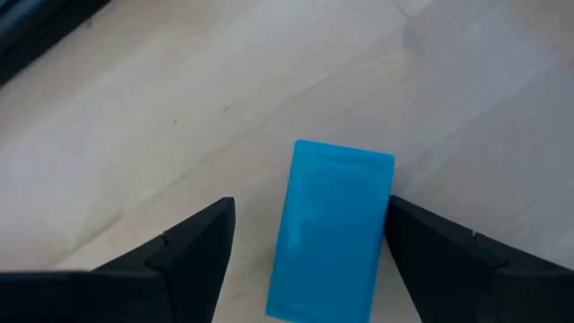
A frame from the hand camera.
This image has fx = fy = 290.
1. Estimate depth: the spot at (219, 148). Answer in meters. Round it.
Roughly 0.12 meters.
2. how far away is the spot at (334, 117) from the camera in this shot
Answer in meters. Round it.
Estimated at 0.11 meters.
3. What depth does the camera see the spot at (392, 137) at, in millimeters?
About 106 millimeters from the camera.
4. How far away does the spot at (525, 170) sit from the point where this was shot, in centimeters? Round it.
10 centimeters from the camera.
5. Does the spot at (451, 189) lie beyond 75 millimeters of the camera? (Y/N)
Y.
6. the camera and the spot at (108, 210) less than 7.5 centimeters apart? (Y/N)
N.
